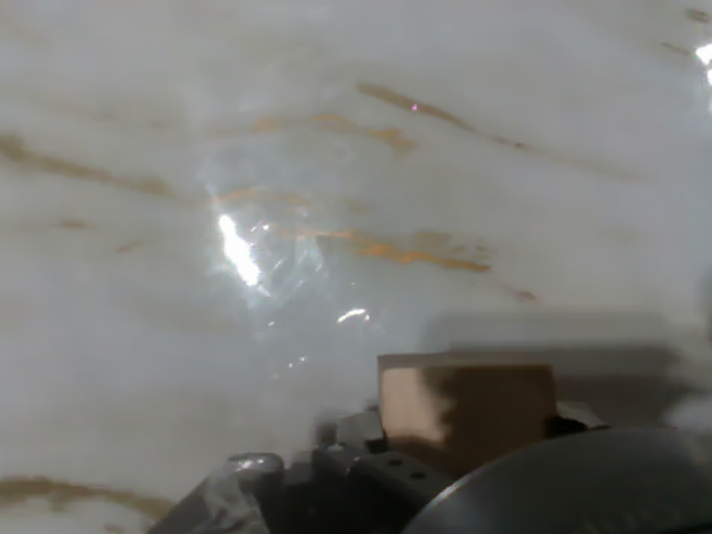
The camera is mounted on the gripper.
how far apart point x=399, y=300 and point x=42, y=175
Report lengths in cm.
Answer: 15.7 centimetres
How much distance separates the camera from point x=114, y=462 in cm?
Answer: 27.5 centimetres
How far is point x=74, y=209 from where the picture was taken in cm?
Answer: 27.7 centimetres
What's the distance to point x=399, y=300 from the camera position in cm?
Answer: 27.7 centimetres
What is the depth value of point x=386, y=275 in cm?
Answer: 27.7 centimetres
